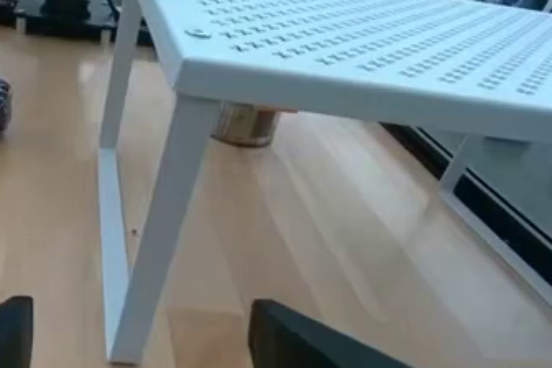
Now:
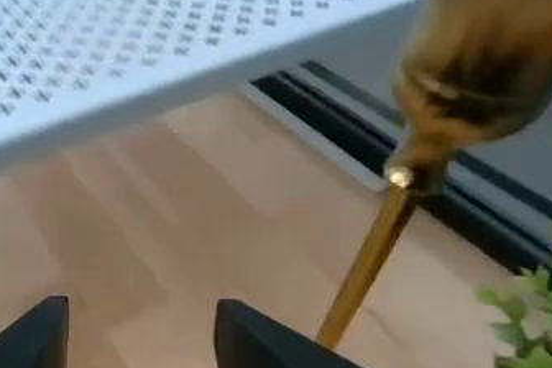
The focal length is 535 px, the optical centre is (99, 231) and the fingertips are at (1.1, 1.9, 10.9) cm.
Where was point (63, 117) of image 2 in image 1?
[370, 83]
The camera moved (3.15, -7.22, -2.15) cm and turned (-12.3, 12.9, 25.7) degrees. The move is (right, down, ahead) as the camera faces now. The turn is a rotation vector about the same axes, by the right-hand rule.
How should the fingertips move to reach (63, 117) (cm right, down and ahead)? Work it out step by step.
Same point in image 1: (370, 83)
Lens distortion: small
Without the rotation = (370, 83) rotated by (12.3, -12.9, -25.7) degrees = (139, -115)
Shift in y = -115 - 117 = -232 px
Pixels from centre = -115 - 231 = -346 px
Depth = (focal length · move down - pixels from centre · move ahead) / shift = (535 · (-7.22) - (-346) · (-2.15)) / (-232) = (-3862.7 - 743.9) / (-232) = -4606.6 / (-232) = 19.9 cm
Right of the camera = (x - centre x) · depth / focal length = (63 - 99) · 19.9 / 535 = -1.3 cm
Down from the camera = (y - centre y) · depth / focal length = (117 - 231) · 19.9 / 535 = -4.2 cm
From the fingertips = (right, down, depth) - fingertips = (-1.3, -4.2, 19.9) - (1.1, 1.9, 10.9) = (-2.4, -6.1, 9.0) cm
Would the fingertips close on that exact spot? no
